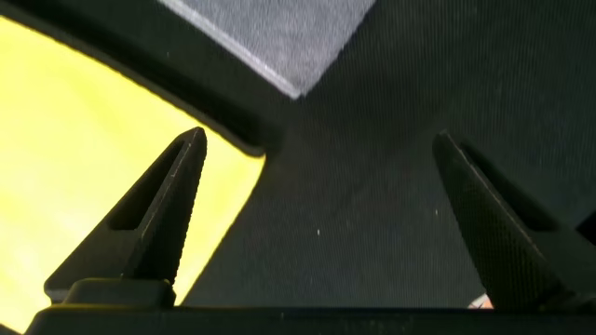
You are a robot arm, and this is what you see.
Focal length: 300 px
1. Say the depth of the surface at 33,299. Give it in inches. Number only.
10.0
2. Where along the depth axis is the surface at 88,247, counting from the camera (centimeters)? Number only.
7.2
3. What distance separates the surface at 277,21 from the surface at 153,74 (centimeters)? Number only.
8.1
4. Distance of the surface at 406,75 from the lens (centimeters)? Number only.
17.4
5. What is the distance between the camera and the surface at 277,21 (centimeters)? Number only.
15.8
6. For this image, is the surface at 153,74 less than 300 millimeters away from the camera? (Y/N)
Y
